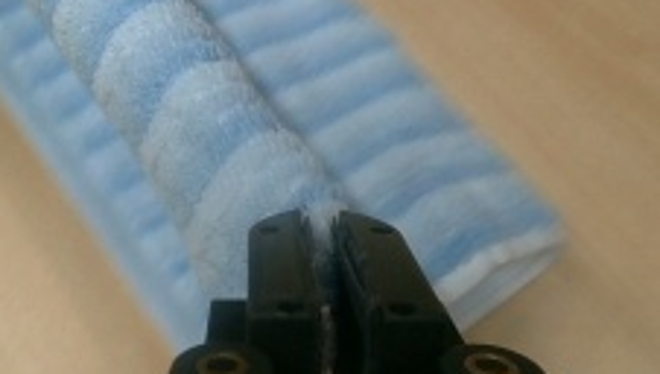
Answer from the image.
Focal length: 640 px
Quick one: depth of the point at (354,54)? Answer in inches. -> 9.5 inches
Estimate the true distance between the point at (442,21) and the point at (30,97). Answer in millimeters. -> 155 millimeters
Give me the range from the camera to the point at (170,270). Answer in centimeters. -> 19.8 centimeters
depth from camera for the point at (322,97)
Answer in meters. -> 0.231 meters
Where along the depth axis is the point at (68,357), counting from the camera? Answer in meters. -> 0.192 meters
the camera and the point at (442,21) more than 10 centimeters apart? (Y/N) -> Y
